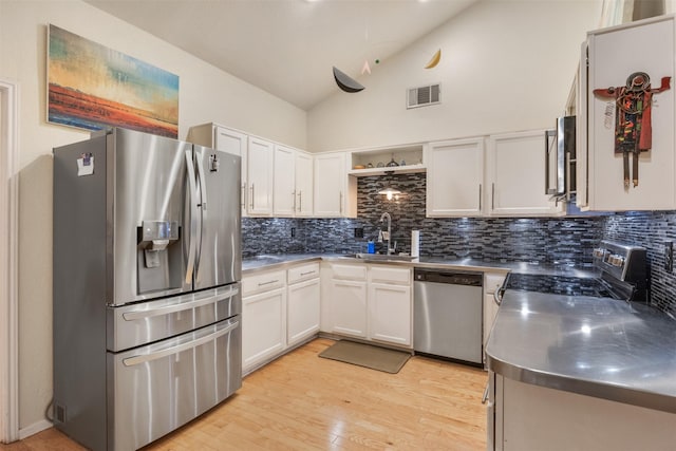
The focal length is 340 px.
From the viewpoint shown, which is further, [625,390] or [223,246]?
[223,246]

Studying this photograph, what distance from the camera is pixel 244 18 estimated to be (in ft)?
9.59

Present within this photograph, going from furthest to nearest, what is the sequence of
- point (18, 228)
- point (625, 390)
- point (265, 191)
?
point (265, 191) > point (18, 228) > point (625, 390)

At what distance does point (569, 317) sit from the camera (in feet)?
4.31

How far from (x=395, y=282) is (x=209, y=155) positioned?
6.81 ft

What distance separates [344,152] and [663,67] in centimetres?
308

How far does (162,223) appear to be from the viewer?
2.03 meters

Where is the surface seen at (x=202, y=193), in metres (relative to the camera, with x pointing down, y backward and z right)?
(-0.21, -2.24, -0.89)

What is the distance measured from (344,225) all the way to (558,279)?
2619 millimetres

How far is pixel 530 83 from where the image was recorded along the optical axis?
3.37 meters

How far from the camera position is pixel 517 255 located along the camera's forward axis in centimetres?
341

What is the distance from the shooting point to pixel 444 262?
3.26 m

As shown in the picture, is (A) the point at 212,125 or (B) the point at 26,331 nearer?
(B) the point at 26,331

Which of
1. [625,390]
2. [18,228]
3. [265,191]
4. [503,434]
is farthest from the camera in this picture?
[265,191]

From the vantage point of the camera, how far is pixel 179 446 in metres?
2.04

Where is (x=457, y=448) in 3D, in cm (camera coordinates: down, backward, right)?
(130, -200, 70)

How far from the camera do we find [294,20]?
3104 mm

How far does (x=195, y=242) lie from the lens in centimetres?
220

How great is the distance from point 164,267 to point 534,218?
322cm

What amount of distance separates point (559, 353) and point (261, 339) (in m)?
2.51

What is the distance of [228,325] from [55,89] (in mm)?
1921

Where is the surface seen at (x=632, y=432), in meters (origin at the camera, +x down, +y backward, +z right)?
(0.49, -0.81, 0.70)

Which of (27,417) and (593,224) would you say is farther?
(593,224)
